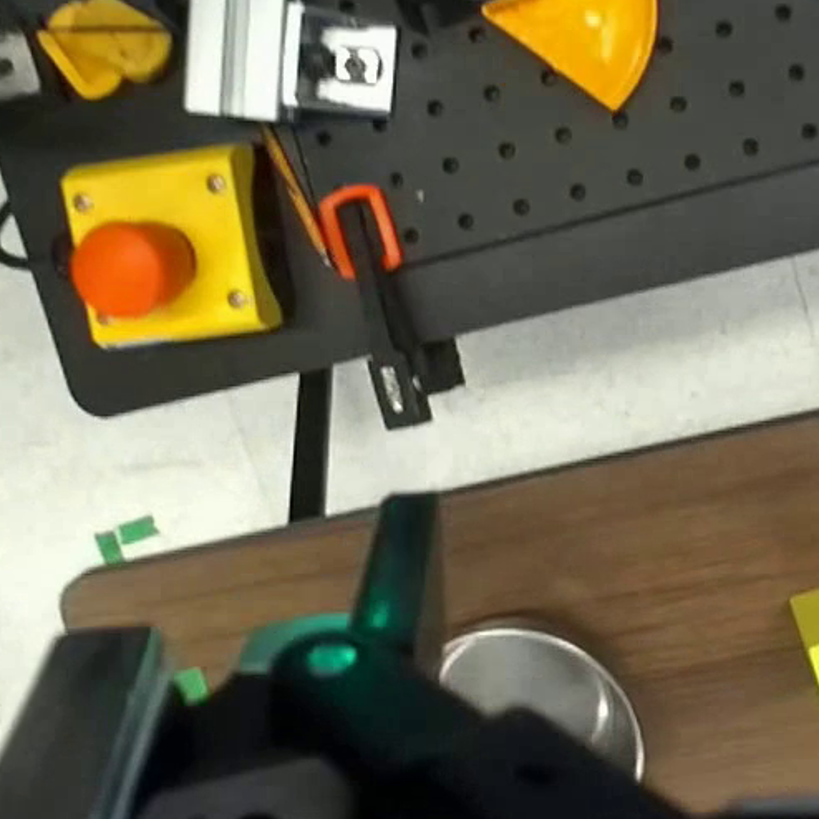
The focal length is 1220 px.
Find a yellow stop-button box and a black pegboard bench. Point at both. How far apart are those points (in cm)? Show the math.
Yellow stop-button box: at (193, 284), depth ≈ 50.2 cm
Black pegboard bench: at (657, 159), depth ≈ 51.9 cm
Gap in the image plane ≈ 20.0 cm
Depth gap = 51.9 − 50.2 = 1.7 cm
Distance = √(gap in the image plane² + depth gap²) = √(20.0² + 1.7²) = 20.1 cm
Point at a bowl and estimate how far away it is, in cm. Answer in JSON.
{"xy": [534, 670], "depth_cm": 58.8}
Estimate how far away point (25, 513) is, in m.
1.375
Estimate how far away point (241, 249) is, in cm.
50.2
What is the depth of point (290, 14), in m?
0.496
